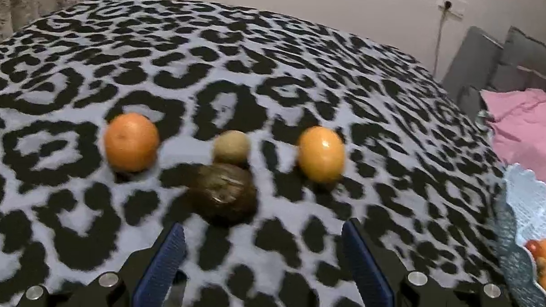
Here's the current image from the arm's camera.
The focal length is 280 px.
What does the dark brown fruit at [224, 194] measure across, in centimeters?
4.3 centimeters
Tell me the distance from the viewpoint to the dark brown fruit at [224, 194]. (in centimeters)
16.3 centimeters
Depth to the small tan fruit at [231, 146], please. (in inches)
7.6 inches
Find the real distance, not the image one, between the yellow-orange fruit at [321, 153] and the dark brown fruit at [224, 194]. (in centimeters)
7.8 centimeters
